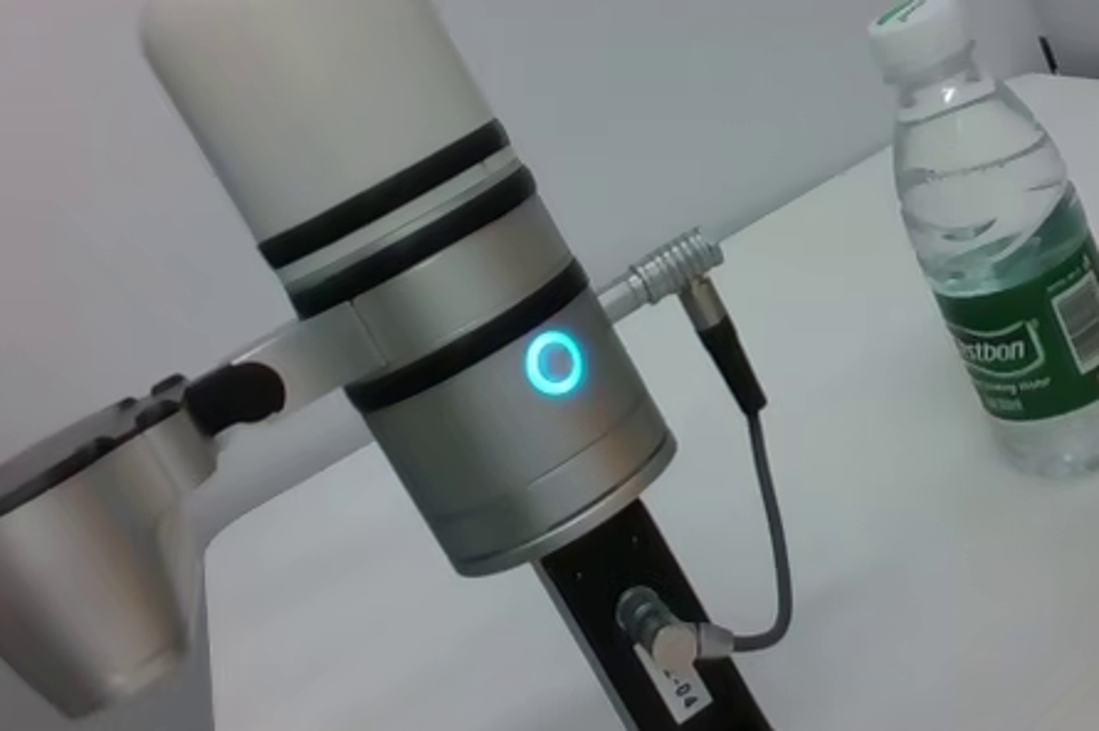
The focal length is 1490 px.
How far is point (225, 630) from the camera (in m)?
0.754
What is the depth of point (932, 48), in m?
0.492
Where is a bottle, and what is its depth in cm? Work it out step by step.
Pixel: (994, 218)
Endpoints: (908, 4), (1093, 467)
Size in the image = √((1093 - 908)² + (467 - 4)²) = 499 px
Physical size ≈ 18.0 cm
Depth = focal length · physical size / size in the image = 1490 · 18.0 / 499 = 53.7 cm
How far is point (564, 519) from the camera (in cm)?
33.7
